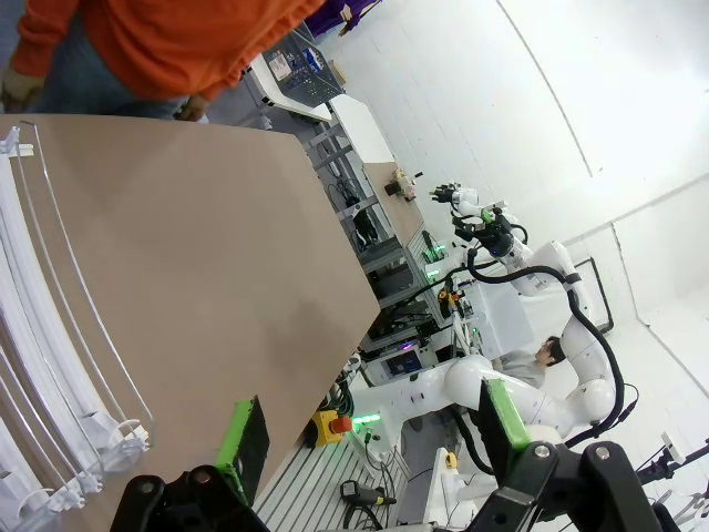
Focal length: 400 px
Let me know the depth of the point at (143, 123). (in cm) Maybe 55.9cm.
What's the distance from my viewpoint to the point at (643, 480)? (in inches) 21.0in, roughly.
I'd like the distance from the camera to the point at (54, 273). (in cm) Somewhere near 34.8cm.
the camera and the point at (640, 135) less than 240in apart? yes
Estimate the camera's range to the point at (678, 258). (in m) That's 3.459m.
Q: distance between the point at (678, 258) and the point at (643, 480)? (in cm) Straight line: 423.4cm.
